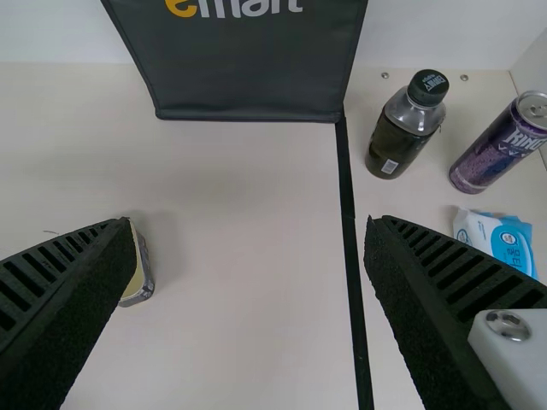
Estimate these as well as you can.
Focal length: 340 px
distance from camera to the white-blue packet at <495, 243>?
16.6 inches
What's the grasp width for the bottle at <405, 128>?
2.7 inches
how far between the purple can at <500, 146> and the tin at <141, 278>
18.2 inches
